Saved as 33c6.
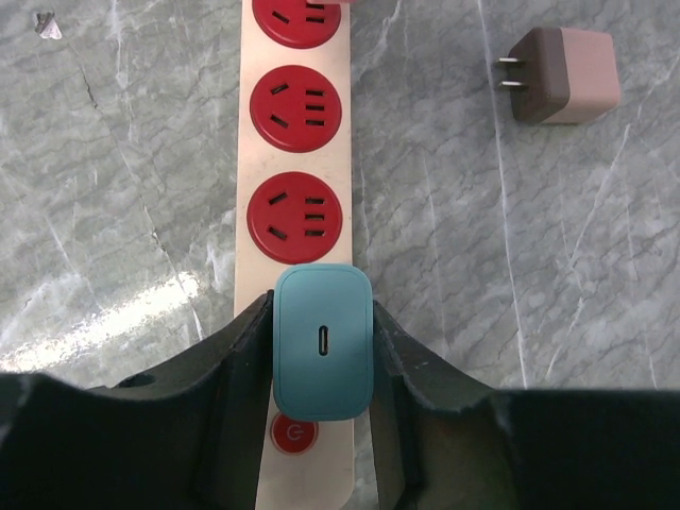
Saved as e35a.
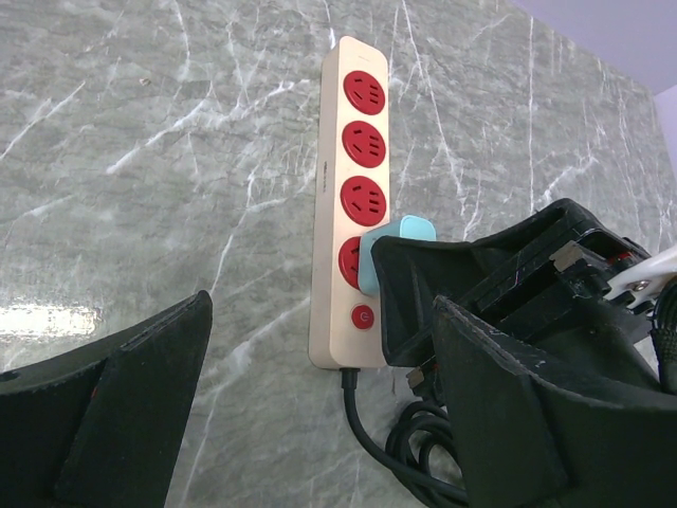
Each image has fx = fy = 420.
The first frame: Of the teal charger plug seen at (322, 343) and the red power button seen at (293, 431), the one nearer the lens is the teal charger plug.
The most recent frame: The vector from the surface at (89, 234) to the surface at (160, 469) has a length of 0.158 metres.
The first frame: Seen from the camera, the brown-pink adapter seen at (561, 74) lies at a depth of 0.197 metres.
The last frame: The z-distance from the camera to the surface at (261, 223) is 0.275 metres.
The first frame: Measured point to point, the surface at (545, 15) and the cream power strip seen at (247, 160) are 0.195 metres apart.
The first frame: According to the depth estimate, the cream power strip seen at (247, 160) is 0.162 metres from the camera.
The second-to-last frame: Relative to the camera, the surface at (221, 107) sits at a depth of 0.191 metres.
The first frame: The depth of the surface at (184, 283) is 0.179 metres.
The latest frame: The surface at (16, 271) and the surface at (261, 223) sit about 0.134 metres from each other.
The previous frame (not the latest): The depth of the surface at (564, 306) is 0.213 metres.
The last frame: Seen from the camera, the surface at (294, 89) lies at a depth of 0.317 metres.
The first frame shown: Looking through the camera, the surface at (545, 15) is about 0.232 metres away.
